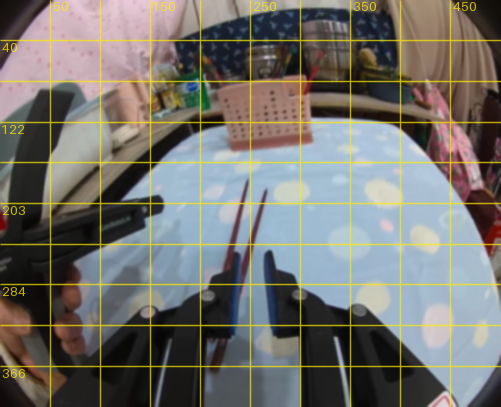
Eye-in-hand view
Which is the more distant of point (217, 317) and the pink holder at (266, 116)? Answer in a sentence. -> The pink holder at (266, 116) is the farther one.
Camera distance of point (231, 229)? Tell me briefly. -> About 243 mm from the camera.
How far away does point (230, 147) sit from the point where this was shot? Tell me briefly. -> About 445 mm.
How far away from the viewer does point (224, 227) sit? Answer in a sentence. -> Point (224, 227) sits about 248 mm away.
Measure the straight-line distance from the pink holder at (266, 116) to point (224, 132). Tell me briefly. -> Close to 225 mm.
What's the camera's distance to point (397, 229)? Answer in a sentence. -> I'd estimate 184 mm.
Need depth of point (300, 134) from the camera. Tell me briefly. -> Roughly 382 mm.
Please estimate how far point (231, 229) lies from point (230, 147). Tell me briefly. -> 268 mm or so.
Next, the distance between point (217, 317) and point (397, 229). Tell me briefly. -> Around 221 mm.
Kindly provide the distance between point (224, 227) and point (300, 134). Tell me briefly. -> Approximately 267 mm.
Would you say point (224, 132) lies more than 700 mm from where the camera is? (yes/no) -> No.
